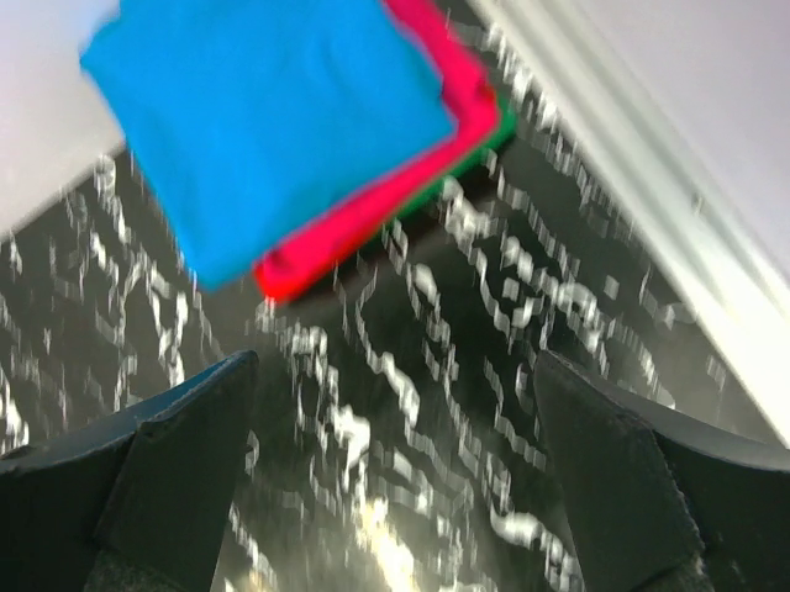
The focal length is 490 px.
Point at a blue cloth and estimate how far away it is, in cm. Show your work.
Position in the image: (259, 110)
Edge pixels: (139, 159), (395, 24)
Apparent size = √((395 - 139)² + (159 - 24)²) = 289 px
True size ≈ 20.1 cm
Distance from the camera = focal length · true size / apparent size = 490 · 20.1 / 289 = 34.1 cm
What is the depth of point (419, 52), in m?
0.306
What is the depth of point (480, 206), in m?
0.370
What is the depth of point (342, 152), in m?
0.309
